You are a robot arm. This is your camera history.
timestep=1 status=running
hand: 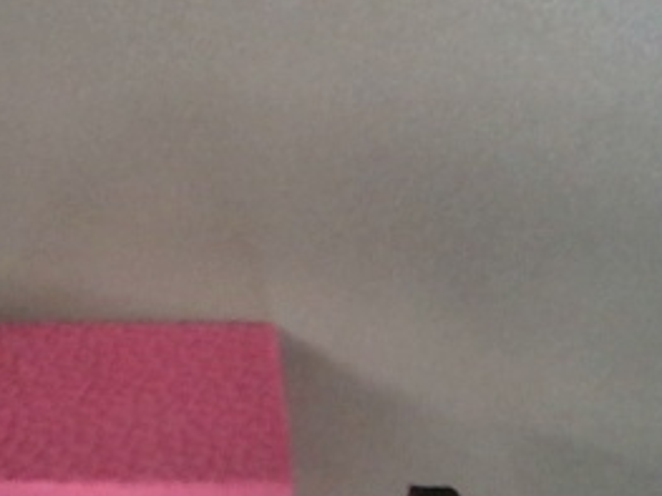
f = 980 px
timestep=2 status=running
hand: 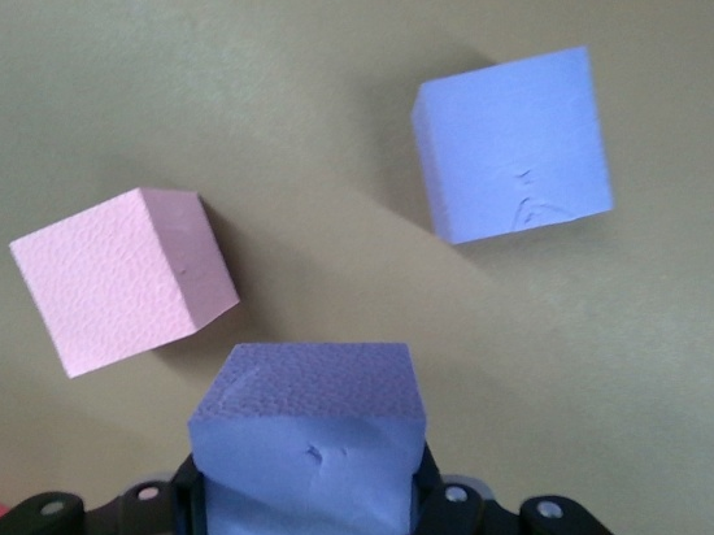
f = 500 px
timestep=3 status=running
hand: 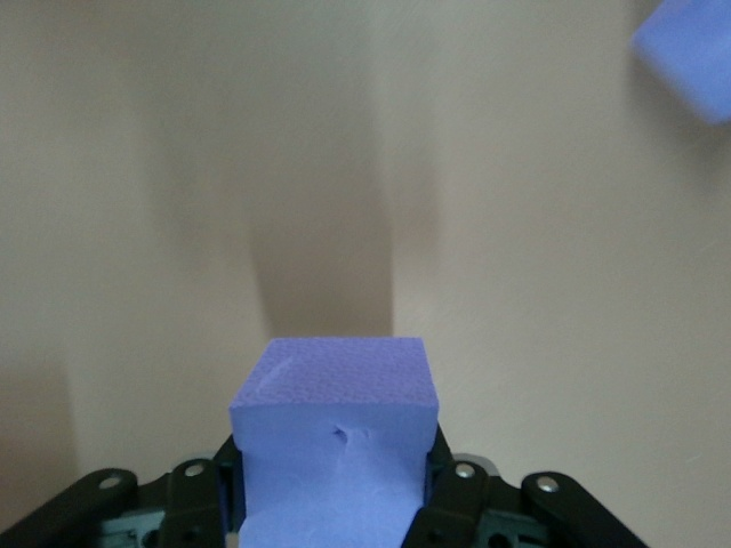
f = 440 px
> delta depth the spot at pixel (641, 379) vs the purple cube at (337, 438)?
11.7 cm
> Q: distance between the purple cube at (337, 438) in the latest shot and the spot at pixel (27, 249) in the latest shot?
21.1 cm
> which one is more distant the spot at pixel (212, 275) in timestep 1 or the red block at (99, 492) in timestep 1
the spot at pixel (212, 275) in timestep 1
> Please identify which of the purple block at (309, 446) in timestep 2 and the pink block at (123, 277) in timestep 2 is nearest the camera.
the purple block
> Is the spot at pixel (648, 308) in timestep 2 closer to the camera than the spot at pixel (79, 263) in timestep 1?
no
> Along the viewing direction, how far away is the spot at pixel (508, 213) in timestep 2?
18.8 cm
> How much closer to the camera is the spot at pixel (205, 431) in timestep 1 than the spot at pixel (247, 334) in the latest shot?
8.6 cm
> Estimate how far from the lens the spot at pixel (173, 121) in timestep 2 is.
25.1 cm
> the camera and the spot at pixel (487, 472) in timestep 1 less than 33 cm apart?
yes
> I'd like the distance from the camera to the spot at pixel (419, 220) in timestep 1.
19.1 cm
